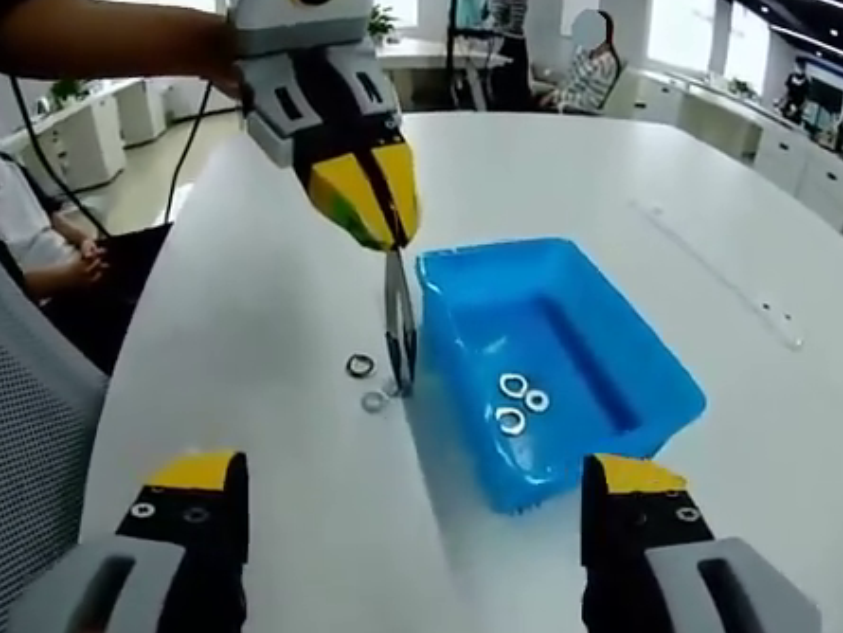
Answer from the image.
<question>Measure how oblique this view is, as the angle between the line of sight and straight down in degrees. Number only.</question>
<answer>48</answer>
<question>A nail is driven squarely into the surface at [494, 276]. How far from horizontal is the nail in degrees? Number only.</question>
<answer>9</answer>
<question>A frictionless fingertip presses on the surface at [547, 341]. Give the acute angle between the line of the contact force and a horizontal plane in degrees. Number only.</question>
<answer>89</answer>
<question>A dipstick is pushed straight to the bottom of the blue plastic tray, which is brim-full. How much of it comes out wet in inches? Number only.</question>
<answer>2.0</answer>
